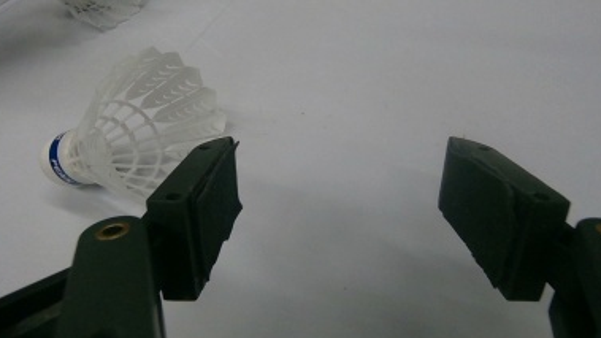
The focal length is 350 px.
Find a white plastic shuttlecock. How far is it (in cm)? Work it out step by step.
Pixel: (153, 116)
Opposite edges: (70, 185), (199, 72)
Size in the image = sqrt((199 - 70)^2 + (185 - 72)^2) = 171 px
Actual size: about 7.6 cm
Depth = focal length * actual size / size in the image = 350 * 7.6 / 171 = 15.6 cm
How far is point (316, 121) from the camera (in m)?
0.166
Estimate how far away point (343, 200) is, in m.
0.137
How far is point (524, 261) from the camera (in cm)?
7.2
